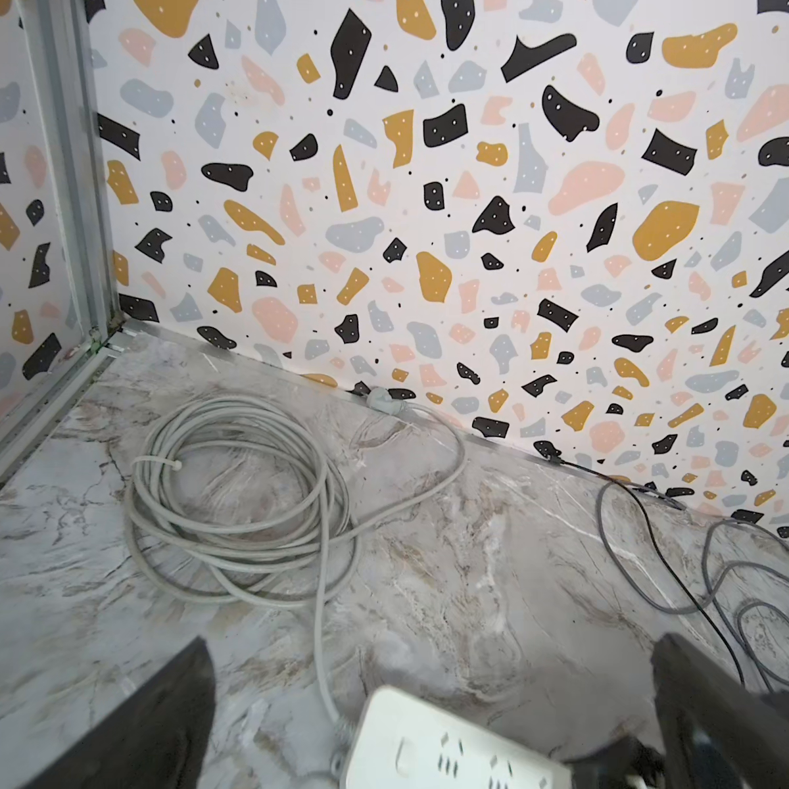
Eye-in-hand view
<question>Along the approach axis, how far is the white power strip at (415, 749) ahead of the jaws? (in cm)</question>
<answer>13.5 centimeters</answer>
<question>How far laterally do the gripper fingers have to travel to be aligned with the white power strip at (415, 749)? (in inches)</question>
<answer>left 0.5 inches</answer>
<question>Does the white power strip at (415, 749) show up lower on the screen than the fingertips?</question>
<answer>yes</answer>
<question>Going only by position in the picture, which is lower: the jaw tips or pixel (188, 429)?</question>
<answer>the jaw tips</answer>
